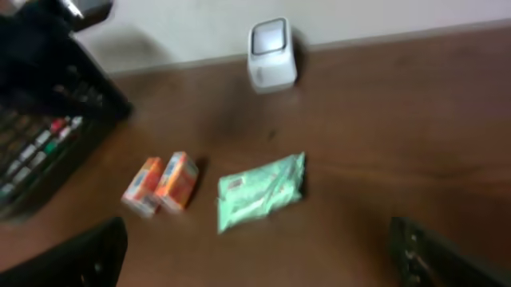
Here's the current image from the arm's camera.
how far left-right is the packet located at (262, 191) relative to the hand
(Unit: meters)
Right by 0.011m.
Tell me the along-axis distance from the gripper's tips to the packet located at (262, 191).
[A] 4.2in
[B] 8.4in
[B] 8.4in
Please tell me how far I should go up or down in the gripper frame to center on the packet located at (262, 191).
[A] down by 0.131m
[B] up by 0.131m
[A] down by 0.131m
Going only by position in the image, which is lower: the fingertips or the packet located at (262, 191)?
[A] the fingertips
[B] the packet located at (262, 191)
[A] the fingertips
